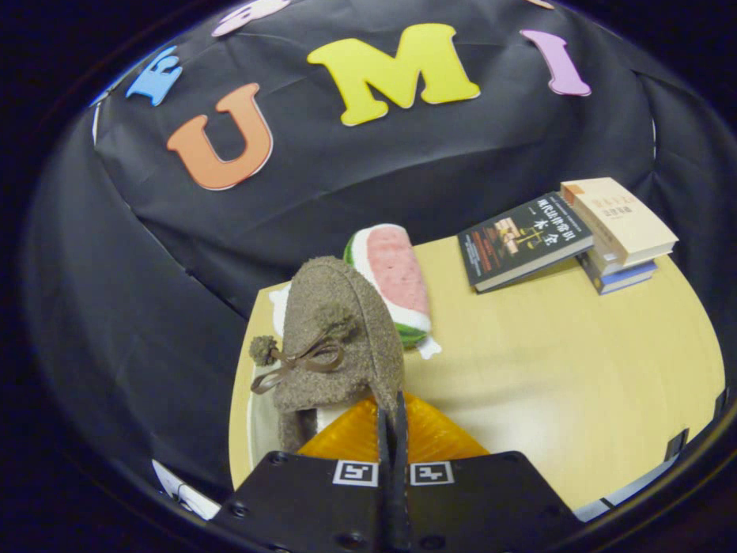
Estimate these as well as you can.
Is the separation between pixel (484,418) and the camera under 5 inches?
No.
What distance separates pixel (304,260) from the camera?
31.3 inches.
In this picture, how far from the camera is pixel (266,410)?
11.8 inches.
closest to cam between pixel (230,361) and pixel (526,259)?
Pixel (526,259).
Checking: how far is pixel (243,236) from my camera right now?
28.4 inches.
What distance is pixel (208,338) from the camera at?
31.2 inches.
